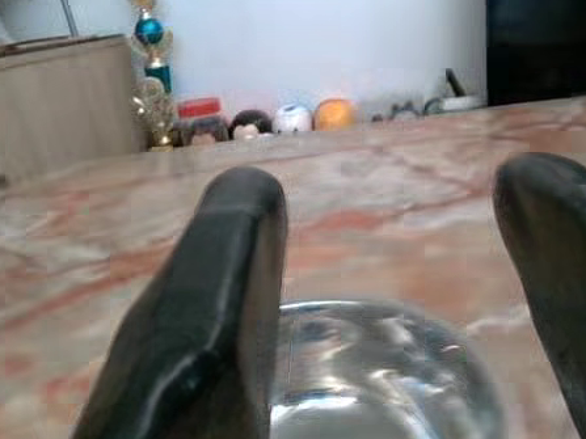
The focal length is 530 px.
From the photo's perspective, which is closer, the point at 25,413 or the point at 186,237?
the point at 186,237

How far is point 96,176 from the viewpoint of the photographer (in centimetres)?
78.7

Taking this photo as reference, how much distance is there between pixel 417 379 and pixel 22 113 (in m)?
0.95

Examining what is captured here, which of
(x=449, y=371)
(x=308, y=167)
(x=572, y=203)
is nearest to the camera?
(x=572, y=203)

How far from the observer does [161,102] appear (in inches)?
52.48

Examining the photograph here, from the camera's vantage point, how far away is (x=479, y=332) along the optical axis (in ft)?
0.87

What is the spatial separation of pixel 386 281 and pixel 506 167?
248 mm

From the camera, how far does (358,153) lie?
0.68m

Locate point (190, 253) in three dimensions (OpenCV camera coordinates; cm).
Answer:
(-1.3, 0.4, 6.8)

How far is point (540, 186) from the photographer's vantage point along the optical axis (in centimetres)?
8.2

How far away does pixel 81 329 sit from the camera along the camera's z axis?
349 mm

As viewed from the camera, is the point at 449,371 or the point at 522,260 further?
the point at 449,371

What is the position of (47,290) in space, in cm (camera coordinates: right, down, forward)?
(-18.4, 5.3, 41.5)

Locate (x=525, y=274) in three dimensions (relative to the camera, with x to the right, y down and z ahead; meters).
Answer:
(0.041, 0.010, 0.091)

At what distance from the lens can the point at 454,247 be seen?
14.78 inches

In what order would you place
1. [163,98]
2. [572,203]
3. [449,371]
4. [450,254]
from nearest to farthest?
[572,203] < [449,371] < [450,254] < [163,98]

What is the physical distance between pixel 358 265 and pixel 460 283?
7.6 cm

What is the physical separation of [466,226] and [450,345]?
0.23m

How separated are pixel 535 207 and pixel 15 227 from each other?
1.969 feet

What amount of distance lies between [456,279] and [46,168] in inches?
35.36

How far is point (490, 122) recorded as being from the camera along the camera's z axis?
76.3cm

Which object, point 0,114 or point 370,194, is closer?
point 370,194

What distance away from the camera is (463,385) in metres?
0.20
